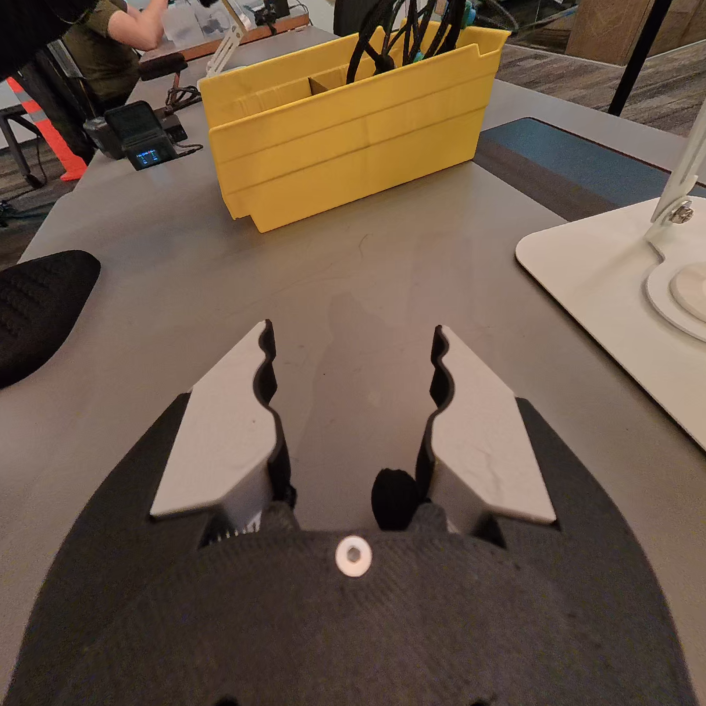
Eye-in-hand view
distance from camera to the lit screen at pixel x=149, y=157 (centimeters):
51.4
closer to viewer the surface at x=434, y=139 vs the surface at x=471, y=428:
surface at x=471, y=428
the surface at x=670, y=569 camera range (centimeters):
12.3
the surface at x=85, y=373 distance to camera (centimeters):
24.6
the surface at x=121, y=359 range from camera (centimeters):
25.0
the surface at x=308, y=45 z-depth (centimeters):
104.1
